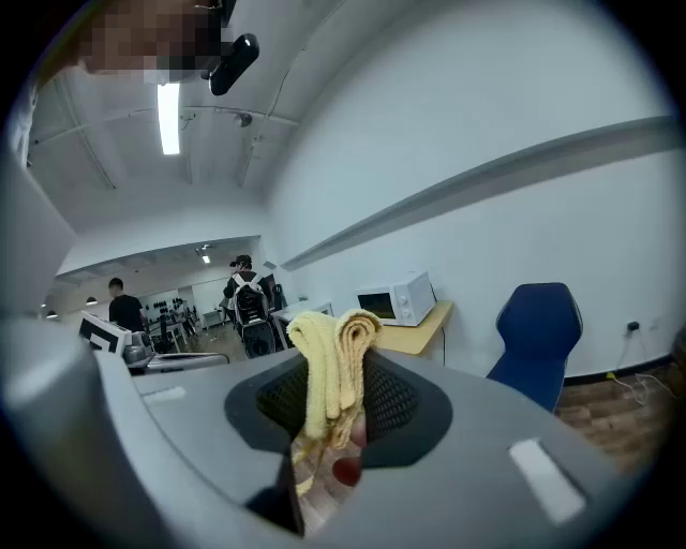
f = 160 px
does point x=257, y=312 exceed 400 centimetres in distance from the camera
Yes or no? No.
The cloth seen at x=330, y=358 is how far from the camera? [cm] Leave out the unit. 8.0
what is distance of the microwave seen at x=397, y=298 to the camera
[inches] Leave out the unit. 34.9
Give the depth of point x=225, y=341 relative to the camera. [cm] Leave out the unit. 351.8
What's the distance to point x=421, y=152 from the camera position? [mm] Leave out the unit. 837
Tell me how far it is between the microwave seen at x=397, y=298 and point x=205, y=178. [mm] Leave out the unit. 3716
